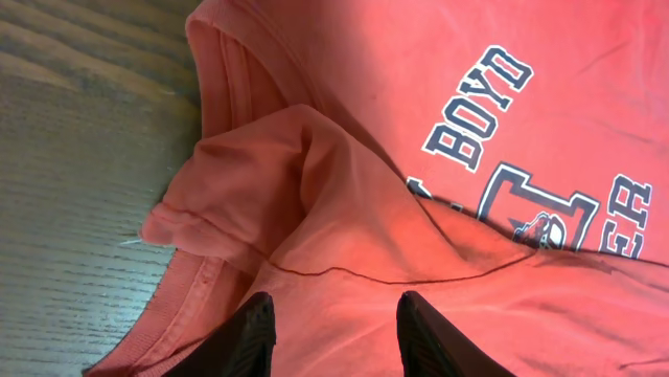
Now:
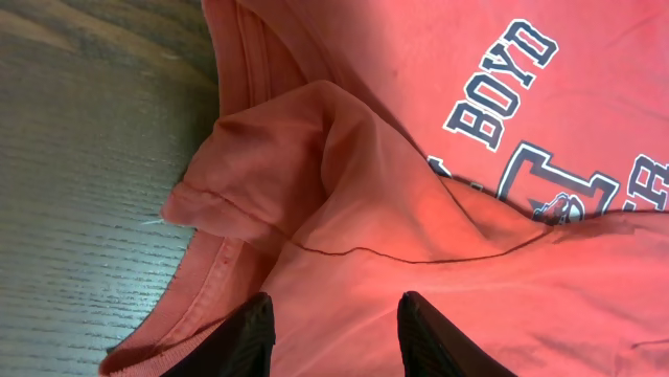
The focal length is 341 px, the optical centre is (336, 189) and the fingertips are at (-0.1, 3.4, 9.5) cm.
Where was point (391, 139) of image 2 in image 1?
[367, 162]
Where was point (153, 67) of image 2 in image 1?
[151, 103]
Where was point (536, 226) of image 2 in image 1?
[516, 248]
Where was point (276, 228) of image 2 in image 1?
[254, 248]
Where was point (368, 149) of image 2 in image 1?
[344, 171]
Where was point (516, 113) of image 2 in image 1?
[495, 135]
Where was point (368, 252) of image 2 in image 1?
[344, 273]
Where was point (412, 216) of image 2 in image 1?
[388, 236]
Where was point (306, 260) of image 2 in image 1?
[282, 280]
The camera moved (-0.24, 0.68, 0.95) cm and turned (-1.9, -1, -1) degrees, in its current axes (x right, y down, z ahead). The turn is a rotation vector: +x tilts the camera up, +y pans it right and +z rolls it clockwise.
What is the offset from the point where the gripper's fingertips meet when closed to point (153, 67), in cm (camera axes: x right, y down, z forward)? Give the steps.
Match in image 1: (151, 103)
Lens distortion: small
Without the rotation = (151, 103) rotated by (1.9, 1, 1) degrees = (159, 89)
Shift in y = 89 - 67 = 22 px
Pixels from centre = 89 - 189 = -100 px
Depth = (focal length × move down - pixels from centre × move ahead) / shift = (341 × 0.68 - (-100) × 0.95) / 22 = (231.88 - (-95)) / 22 = 326.88 / 22 = 14.9 cm
Right of the camera = (x - centre x) × depth / focal length = (153 - 336) × 14.9 / 341 = -8.0 cm
Down from the camera = (y - centre y) × depth / focal length = (67 - 189) × 14.9 / 341 = -5.3 cm
Offset = (right, down, depth) - fingertips = (-8.0, -5.3, 14.9) - (-0.1, 3.4, 9.5) = (-7.9, -8.7, 5.4) cm
Between the fingers? no
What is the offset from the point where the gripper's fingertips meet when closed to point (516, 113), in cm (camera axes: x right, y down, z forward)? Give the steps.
Match in image 1: (495, 135)
Lens distortion: small
Without the rotation = (495, 135) rotated by (1.9, 1, 1) degrees = (504, 126)
Shift in y = 126 - 113 = 13 px
Pixels from centre = 126 - 189 = -63 px
Depth = (focal length × move down - pixels from centre × move ahead) / shift = (341 × 0.68 - (-63) × 0.95) / 13 = (231.88 - (-59.85)) / 13 = 291.73 / 13 = 22.4 cm
Right of the camera = (x - centre x) × depth / focal length = (516 - 336) × 22.4 / 341 = 11.8 cm
Down from the camera = (y - centre y) × depth / focal length = (113 - 189) × 22.4 / 341 = -5.0 cm
Offset = (right, down, depth) - fingertips = (11.8, -5.0, 22.4) - (-0.1, 3.4, 9.5) = (11.9, -8.4, 12.9) cm
Between the fingers? no
